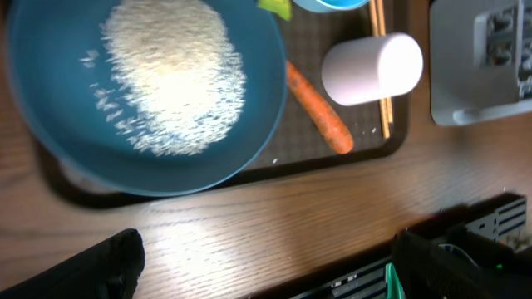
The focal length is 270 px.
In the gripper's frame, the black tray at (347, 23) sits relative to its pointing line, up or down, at 6.7 centimetres up.
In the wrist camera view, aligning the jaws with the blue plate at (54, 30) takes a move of 16.1 centimetres left and 6.5 centimetres up.
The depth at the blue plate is 20.1 centimetres.
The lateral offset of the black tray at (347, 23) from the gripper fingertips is 9.6 centimetres right.
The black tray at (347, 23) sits 32.6 centimetres from the camera.
